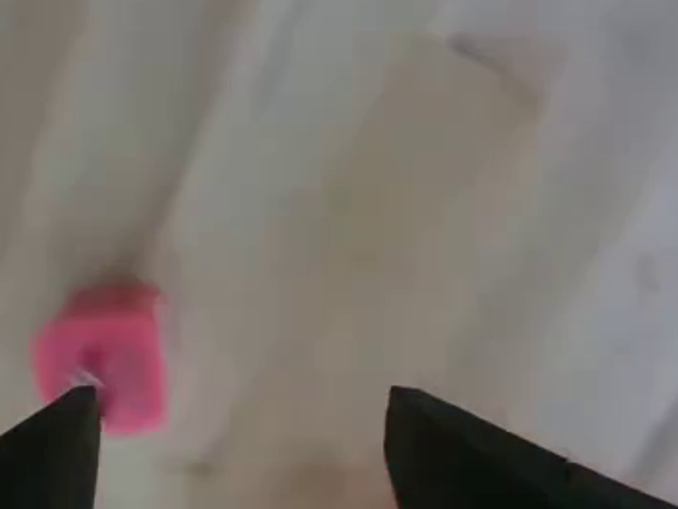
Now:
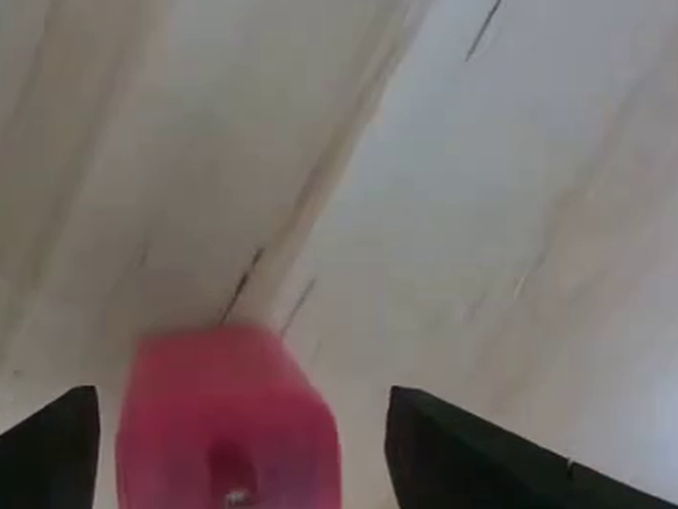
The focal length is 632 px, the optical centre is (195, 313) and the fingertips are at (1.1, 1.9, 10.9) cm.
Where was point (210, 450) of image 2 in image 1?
[81, 352]
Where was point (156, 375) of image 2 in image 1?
[66, 315]
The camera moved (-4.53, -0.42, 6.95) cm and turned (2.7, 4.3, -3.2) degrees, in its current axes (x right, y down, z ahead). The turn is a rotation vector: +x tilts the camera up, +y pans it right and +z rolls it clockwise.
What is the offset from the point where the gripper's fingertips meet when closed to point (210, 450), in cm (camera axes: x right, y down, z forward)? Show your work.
Same point in image 1: (81, 352)
Lens distortion: small
With the camera's turn undone = (81, 352) rotated by (-2.7, -4.3, 3.2) degrees = (28, 375)
Shift in x = 28 - 210 = -182 px
Pixels from centre = 28 - 195 = -167 px
Depth = (focal length * move right - pixels from centre * move ahead) / shift = (632 * (-4.53) - (-167) * 6.95) / (-182) = (-2862.96 - (-1160.65)) / (-182) = -1702.31 / (-182) = 9.4 cm
Right of the camera = (x - centre x) * depth / focal length = (210 - 195) * 9.4 / 632 = 0.2 cm
Down from the camera = (y - centre y) * depth / focal length = (450 - 313) * 9.4 / 632 = 2.0 cm
From the fingertips = (right, down, depth) - fingertips = (0.2, 2.0, 9.4) - (1.1, 1.9, 10.9) = (-0.9, 0.1, -1.5) cm
Between the fingers? yes
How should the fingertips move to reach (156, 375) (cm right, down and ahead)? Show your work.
Same point in image 1: (66, 315)
Lens distortion: small
With the camera's turn undone = (66, 315) rotated by (-2.7, -4.3, 3.2) degrees = (15, 336)
Shift in x = 15 - 156 = -141 px
Pixels from centre = 15 - 195 = -180 px
Depth = (focal length * move right - pixels from centre * move ahead) / shift = (632 * (-4.53) - (-180) * 6.95) / (-141) = (-2862.96 - (-1251)) / (-141) = -1611.96 / (-141) = 11.4 cm
Right of the camera = (x - centre x) * depth / focal length = (156 - 195) * 11.4 / 632 = -0.7 cm
Down from the camera = (y - centre y) * depth / focal length = (375 - 313) * 11.4 / 632 = 1.1 cm
From the fingertips = (right, down, depth) - fingertips = (-0.7, 1.1, 11.4) - (1.1, 1.9, 10.9) = (-1.8, -0.8, 0.5) cm
Between the fingers? maybe
